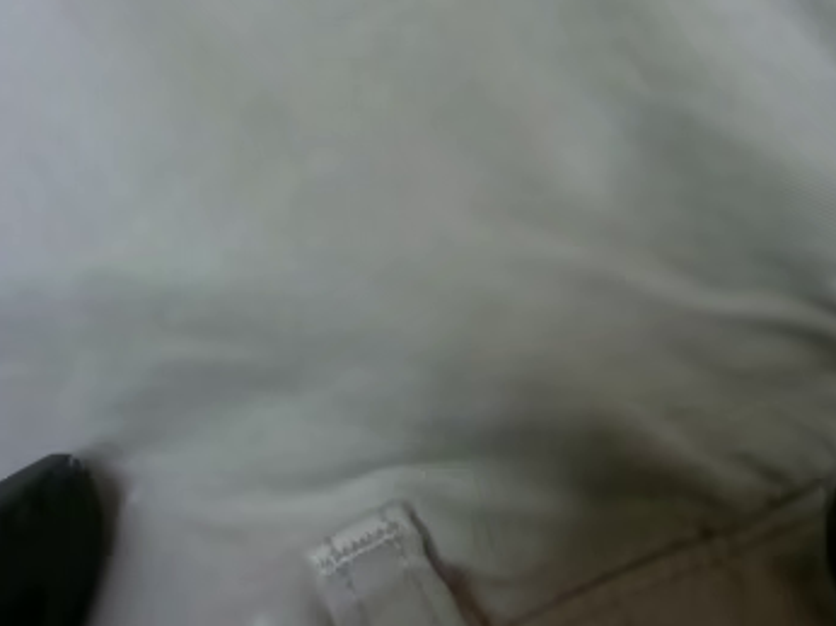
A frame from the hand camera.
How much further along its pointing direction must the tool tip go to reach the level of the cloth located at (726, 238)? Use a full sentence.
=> The cloth located at (726, 238) lies ahead of the gripper tips, along the gripper axis, by 2.1 centimeters.
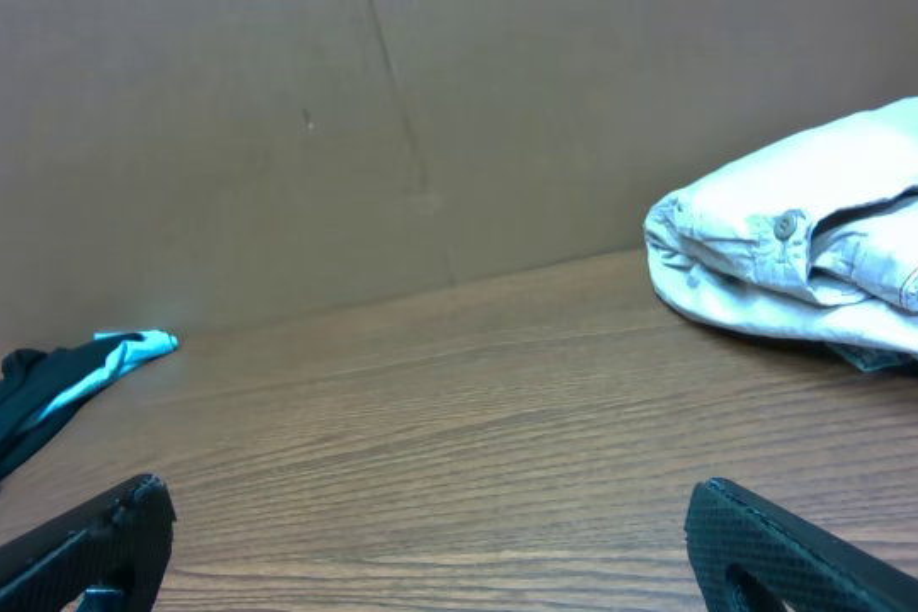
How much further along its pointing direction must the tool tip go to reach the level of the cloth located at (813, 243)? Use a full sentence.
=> The cloth located at (813, 243) lies ahead of the gripper tips, along the gripper axis, by 25.8 centimeters.
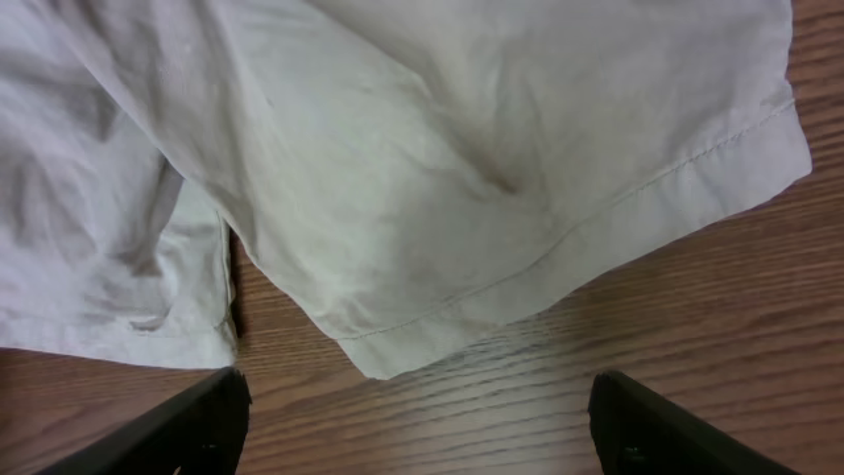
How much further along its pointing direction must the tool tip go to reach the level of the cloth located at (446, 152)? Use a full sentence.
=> The cloth located at (446, 152) lies ahead of the gripper tips, along the gripper axis, by 12.9 centimeters.
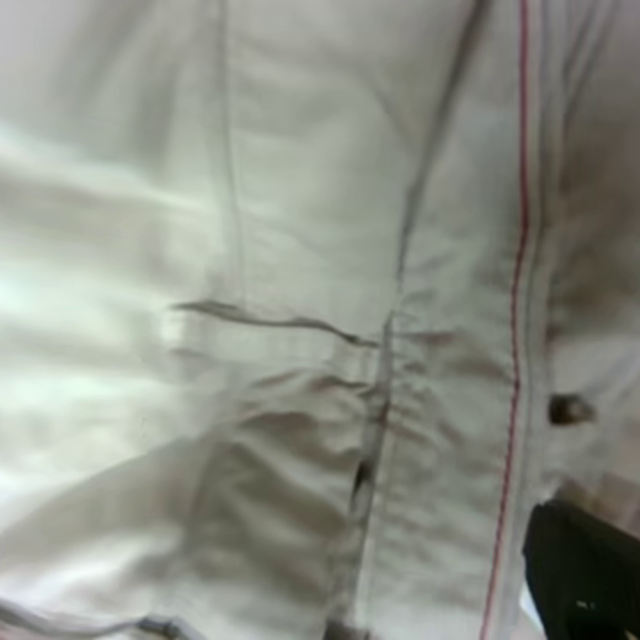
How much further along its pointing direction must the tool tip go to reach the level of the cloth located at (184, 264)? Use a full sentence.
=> The cloth located at (184, 264) lies ahead of the gripper tips, along the gripper axis, by 9.9 centimeters.
